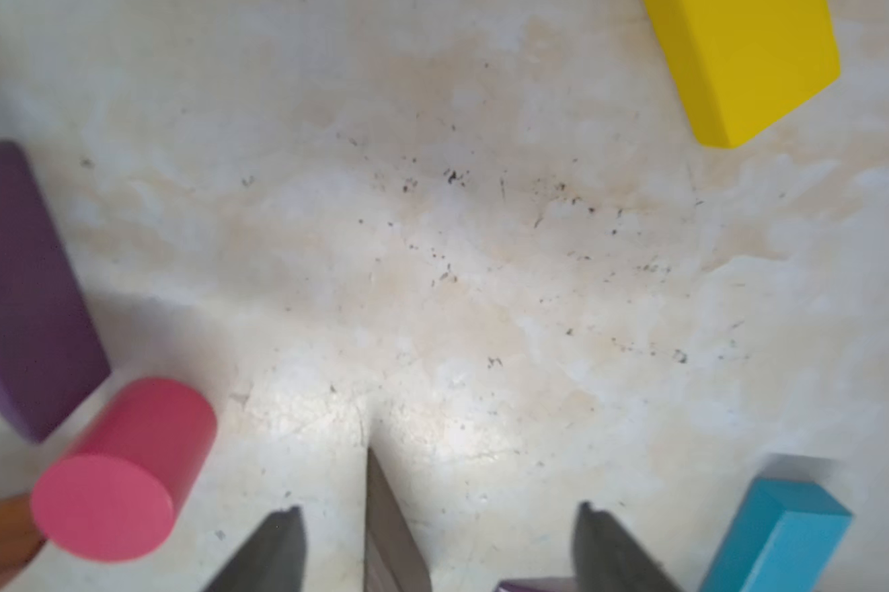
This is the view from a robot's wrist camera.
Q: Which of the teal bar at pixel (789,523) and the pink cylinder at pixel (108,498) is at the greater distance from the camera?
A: The teal bar
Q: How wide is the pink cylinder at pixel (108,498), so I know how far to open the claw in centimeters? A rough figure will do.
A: 3cm
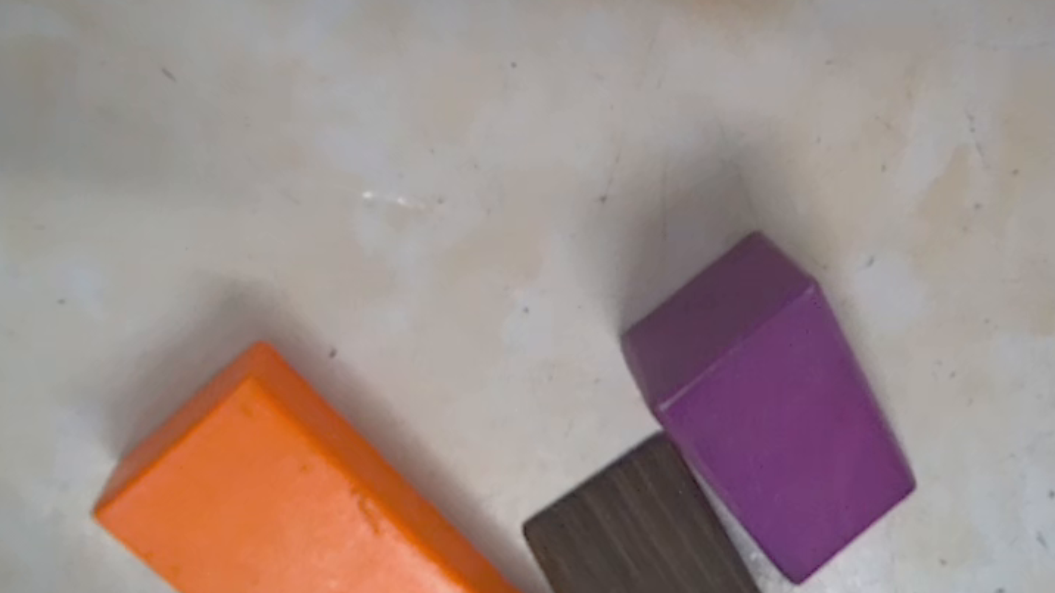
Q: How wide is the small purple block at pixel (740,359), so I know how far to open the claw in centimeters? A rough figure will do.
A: 3cm
